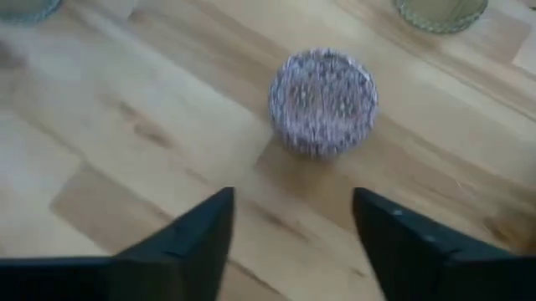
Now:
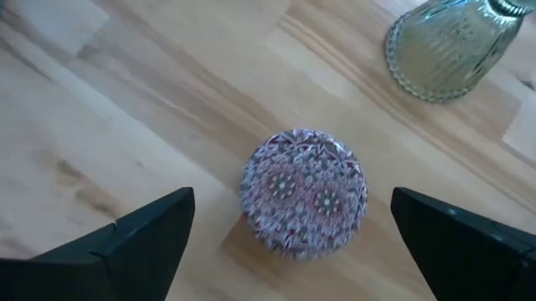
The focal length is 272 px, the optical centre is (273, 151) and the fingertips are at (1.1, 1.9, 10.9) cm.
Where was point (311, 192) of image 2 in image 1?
[329, 99]
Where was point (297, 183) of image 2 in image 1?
[316, 92]
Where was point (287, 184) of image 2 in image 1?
[307, 94]
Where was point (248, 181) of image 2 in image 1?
[274, 91]
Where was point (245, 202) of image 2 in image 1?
[273, 107]
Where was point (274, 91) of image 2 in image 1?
[293, 34]
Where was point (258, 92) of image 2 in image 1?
[280, 36]
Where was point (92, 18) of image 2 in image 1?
out of view
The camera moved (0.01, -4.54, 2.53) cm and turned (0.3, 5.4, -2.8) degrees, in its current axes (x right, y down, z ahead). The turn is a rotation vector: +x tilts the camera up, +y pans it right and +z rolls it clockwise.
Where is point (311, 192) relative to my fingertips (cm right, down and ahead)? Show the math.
Same point in image 1: (329, 99)
Lens distortion: small
Corrected for the turn = (329, 99) rotated by (-0.3, -5.4, 2.8) degrees = (305, 103)
Disparity in y = 103 - 192 = -89 px
Pixels from centre = 103 - 151 = -48 px
Depth = (focal length * move down - pixels from centre * move ahead) / disparity = (272 * (-4.54) - (-48) * 2.53) / (-89) = (-1234.88 - (-121.44)) / (-89) = -1113.44 / (-89) = 12.5 cm
Right of the camera = (x - centre x) * depth / focal length = (311 - 273) * 12.5 / 272 = 1.7 cm
Down from the camera = (y - centre y) * depth / focal length = (192 - 151) * 12.5 / 272 = 1.9 cm
From the fingertips = (right, down, depth) - fingertips = (1.7, 1.9, 12.5) - (1.1, 1.9, 10.9) = (0.6, 0.0, 1.6) cm
Is that point where the fingertips would close? maybe
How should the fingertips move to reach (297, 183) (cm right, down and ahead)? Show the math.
Same point in image 1: (316, 92)
Lens distortion: small
Corrected for the turn = (316, 92) rotated by (-0.3, -5.4, 2.8) degrees = (293, 96)
Disparity in y = 96 - 183 = -87 px
Pixels from centre = 96 - 151 = -55 px
Depth = (focal length * move down - pixels from centre * move ahead) / disparity = (272 * (-4.54) - (-55) * 2.53) / (-87) = (-1234.88 - (-139.15)) / (-87) = -1095.73 / (-87) = 12.6 cm
Right of the camera = (x - centre x) * depth / focal length = (297 - 273) * 12.6 / 272 = 1.1 cm
Down from the camera = (y - centre y) * depth / focal length = (183 - 151) * 12.6 / 272 = 1.5 cm
From the fingertips = (right, down, depth) - fingertips = (1.1, 1.5, 12.6) - (1.1, 1.9, 10.9) = (0.0, -0.4, 1.7) cm
Is that point where the fingertips would close? no
